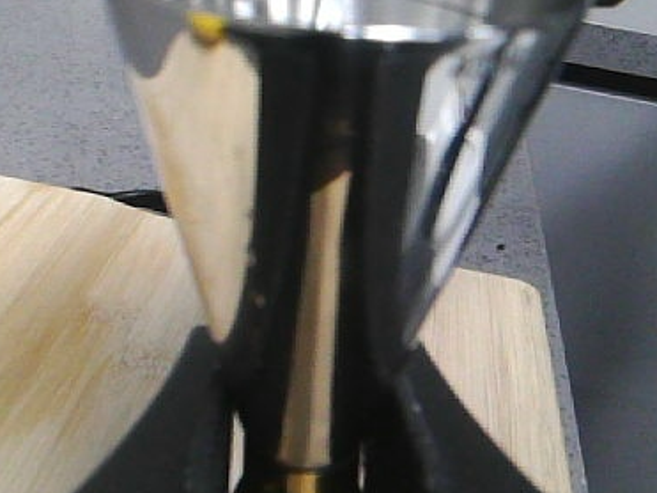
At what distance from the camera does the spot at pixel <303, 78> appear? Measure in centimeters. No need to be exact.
7 centimeters

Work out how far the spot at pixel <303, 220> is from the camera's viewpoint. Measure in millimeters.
76 millimeters

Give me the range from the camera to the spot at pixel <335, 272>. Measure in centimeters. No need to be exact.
8 centimeters

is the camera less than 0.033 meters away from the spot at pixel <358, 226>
no

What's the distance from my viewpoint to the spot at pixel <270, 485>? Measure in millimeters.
81 millimeters

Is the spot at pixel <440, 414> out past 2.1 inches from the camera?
yes

